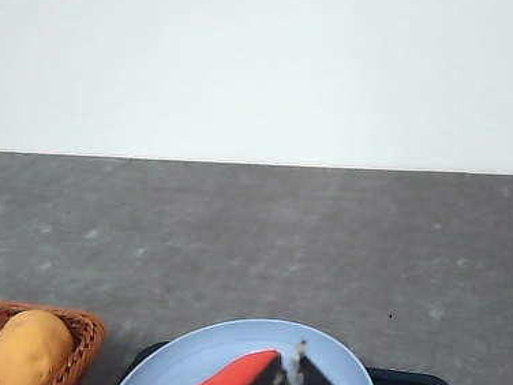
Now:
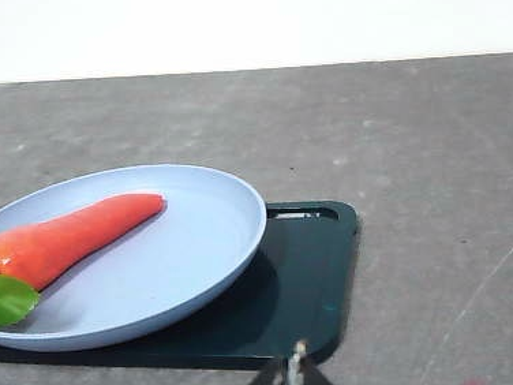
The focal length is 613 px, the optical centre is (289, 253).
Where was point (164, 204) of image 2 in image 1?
[280, 360]
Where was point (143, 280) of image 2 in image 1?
out of view
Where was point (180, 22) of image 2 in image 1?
[283, 122]
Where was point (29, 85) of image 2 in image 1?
[138, 163]
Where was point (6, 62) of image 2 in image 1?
[118, 140]
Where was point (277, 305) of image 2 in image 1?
out of view
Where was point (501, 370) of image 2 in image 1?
out of view
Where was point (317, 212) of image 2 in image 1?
out of view
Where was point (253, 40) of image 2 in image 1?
[350, 143]
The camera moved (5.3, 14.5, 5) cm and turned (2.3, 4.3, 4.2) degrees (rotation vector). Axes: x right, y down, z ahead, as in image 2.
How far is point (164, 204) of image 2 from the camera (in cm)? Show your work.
Same point in image 1: (280, 360)
Lens distortion: small
With the camera's turn undone = (280, 360) rotated by (-2.3, -4.3, -4.2) degrees = (243, 388)
Parallax in y = 388 - 204 = 184 px
Pixels from centre = 388 - 253 = 135 px
Depth = (focal length × move down - pixels from centre × move ahead) / parallax = (613 × 14.5 - 135 × 5) / 184 = (8888.5 - 675) / 184 = 8213.5 / 184 = 44.6 cm
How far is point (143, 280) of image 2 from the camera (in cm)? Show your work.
Same point in image 1: out of view, so can't triangulate
Depth by eye ≈ 37.6 cm
